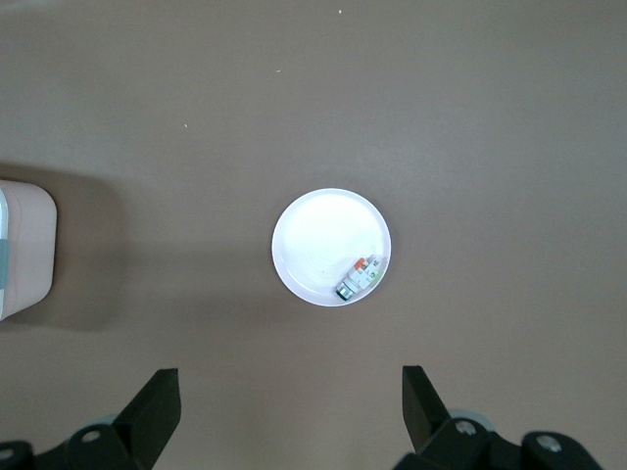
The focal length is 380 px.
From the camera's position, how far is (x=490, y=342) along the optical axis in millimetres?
613

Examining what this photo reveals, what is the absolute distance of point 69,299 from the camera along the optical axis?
62.4cm

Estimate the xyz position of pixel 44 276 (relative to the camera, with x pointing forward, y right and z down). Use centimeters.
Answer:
(58.8, -42.5, 6.3)

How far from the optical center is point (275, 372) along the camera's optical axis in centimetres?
62.7

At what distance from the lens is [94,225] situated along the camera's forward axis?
2.006 ft

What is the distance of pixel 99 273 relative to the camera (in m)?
0.619

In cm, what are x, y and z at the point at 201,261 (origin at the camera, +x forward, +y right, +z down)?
(61.3, -18.5, 4.1)

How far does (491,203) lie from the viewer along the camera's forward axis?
59.2 centimetres

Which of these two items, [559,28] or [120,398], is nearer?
[559,28]

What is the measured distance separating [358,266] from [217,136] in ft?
0.982

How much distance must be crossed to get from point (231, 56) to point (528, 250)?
555 millimetres

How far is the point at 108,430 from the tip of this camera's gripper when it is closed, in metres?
0.075

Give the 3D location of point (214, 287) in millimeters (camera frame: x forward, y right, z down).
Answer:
(616, -165, 83)

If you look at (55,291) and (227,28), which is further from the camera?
(55,291)

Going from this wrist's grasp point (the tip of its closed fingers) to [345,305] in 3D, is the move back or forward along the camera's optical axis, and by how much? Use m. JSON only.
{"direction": "forward", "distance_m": 0.449}

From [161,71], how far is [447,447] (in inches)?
25.26

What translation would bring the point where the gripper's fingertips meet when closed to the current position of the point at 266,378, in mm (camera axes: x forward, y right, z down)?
(465, -70, 176)

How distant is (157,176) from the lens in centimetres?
60.2

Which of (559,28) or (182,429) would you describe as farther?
(182,429)

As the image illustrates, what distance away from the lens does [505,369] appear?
0.617m

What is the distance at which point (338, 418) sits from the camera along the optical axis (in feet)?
2.072

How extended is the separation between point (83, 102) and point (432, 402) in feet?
2.220

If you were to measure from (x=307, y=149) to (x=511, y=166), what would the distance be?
0.320 meters

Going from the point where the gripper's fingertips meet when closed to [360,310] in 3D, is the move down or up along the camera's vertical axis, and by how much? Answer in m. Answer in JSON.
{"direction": "down", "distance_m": 0.061}

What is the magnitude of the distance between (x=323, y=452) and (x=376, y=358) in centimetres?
18.8
